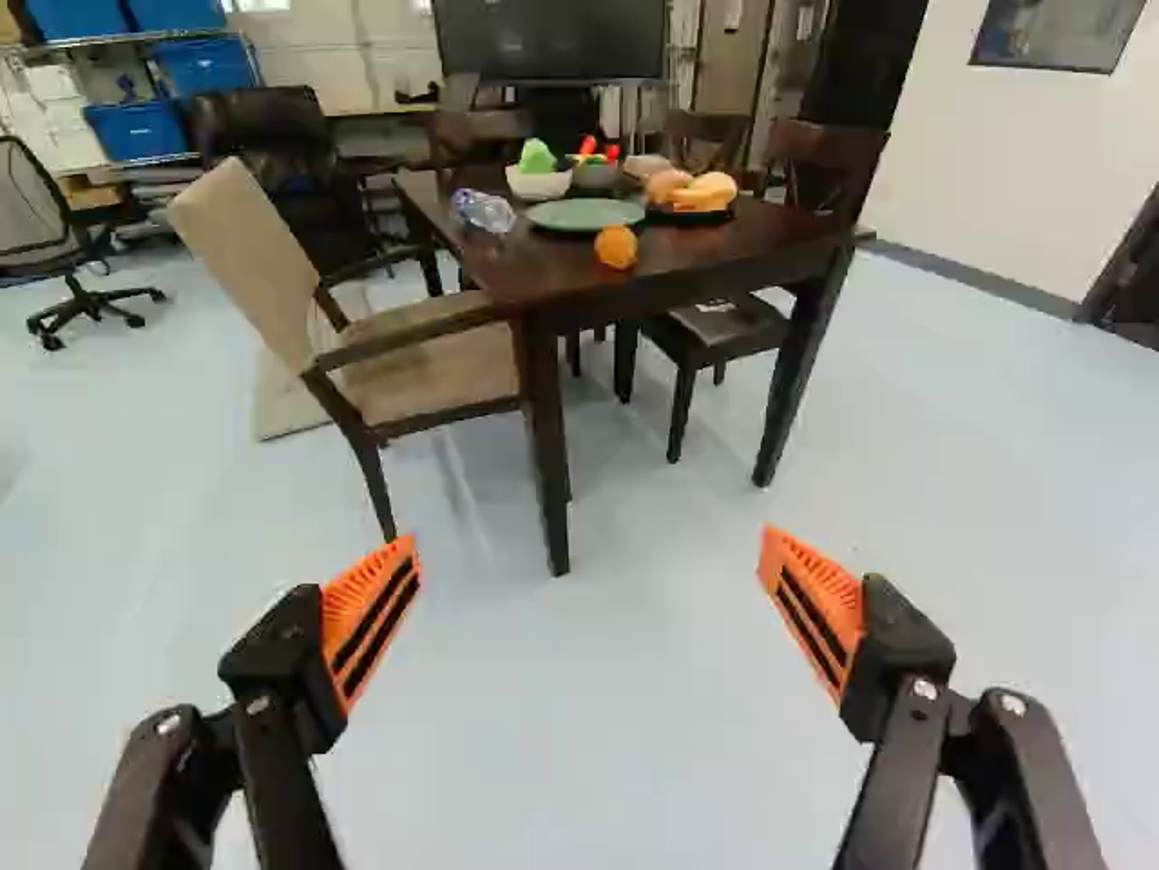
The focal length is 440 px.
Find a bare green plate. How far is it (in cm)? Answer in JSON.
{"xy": [573, 209], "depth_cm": 97.6}
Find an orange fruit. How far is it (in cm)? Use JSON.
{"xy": [618, 245], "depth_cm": 69.0}
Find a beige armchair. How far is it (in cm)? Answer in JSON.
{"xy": [428, 363], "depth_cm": 99.1}
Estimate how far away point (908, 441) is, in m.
1.442
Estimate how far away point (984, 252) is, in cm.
252.8
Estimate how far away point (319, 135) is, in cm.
261.3
